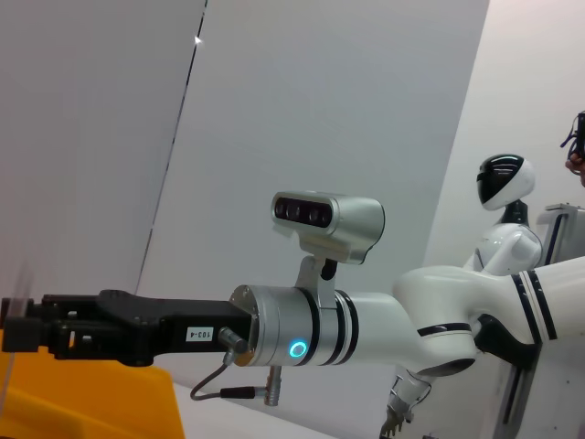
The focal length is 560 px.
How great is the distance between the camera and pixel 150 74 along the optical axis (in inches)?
29.22

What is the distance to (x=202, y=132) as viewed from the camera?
2.745 feet

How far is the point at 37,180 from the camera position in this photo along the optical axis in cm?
57.4

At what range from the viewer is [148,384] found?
0.50 meters

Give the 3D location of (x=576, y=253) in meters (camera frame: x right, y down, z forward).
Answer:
(0.960, 0.106, 1.864)

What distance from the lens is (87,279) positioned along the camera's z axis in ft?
2.34

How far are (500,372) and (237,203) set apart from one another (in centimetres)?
156.1

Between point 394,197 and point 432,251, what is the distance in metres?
1.95

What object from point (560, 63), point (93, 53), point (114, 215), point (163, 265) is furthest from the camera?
point (560, 63)

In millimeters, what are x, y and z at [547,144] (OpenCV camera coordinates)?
(1206, -359, 2595)

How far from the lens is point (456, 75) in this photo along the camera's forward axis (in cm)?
77.4

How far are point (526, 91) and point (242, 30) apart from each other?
2170mm

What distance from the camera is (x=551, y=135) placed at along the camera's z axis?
259.4 cm

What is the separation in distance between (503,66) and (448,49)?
2079 mm

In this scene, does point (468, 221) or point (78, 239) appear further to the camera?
point (468, 221)

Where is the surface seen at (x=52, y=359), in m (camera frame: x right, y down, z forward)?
(-0.213, 0.126, 0.513)

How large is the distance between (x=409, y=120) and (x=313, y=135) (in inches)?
5.43

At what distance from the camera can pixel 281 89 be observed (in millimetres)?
817

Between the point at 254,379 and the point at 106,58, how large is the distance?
0.48 m

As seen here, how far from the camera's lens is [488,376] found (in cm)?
225.6

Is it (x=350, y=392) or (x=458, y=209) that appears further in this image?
(x=458, y=209)

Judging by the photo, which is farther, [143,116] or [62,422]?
[143,116]

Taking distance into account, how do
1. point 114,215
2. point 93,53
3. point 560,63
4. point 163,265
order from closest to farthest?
point 93,53 < point 114,215 < point 163,265 < point 560,63
